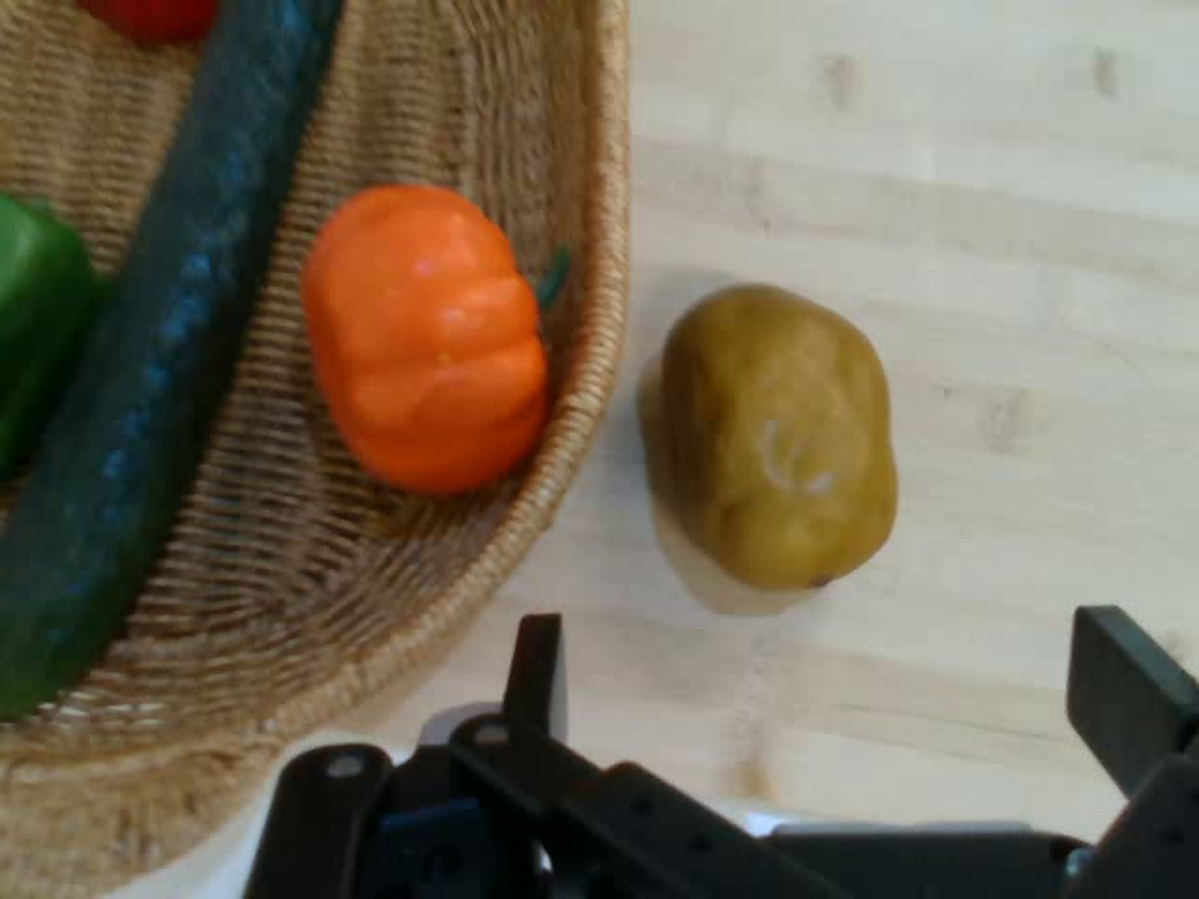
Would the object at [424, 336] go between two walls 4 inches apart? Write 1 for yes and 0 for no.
1

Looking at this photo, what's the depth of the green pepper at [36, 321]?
Around 12 inches.

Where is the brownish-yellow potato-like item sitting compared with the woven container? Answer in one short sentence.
It is on the pale wooden surface, just to the right of the woven basket.

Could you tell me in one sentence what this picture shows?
A black gripper is near a brownish-yellow potato-like item on a light wooden surface, beside a woven basket holding a long dark green cucumber and green, orange and red produce.

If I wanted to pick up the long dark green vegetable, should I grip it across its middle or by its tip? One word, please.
Middle

